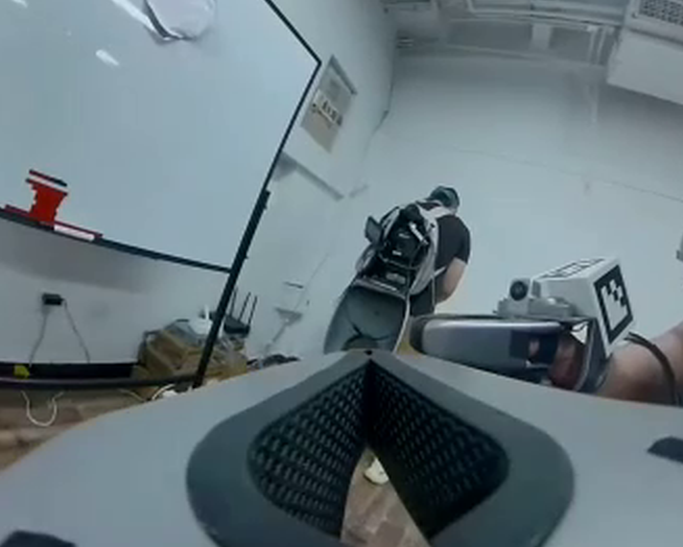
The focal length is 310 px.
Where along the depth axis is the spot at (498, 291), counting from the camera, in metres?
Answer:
Around 2.067 metres
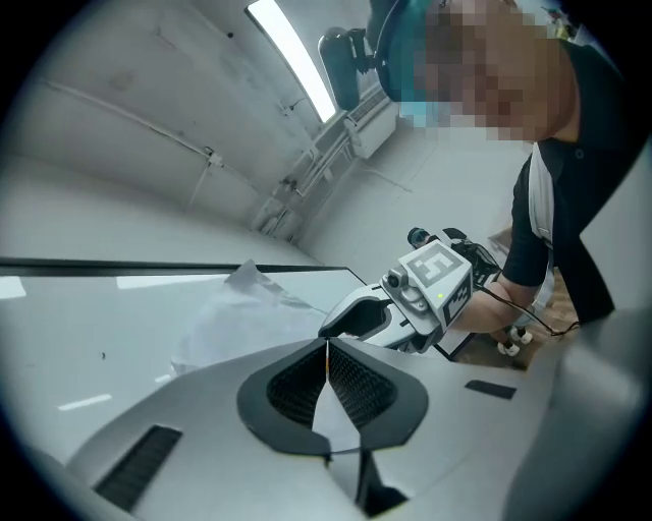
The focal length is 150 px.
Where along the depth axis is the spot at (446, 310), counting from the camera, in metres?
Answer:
Around 0.136 metres
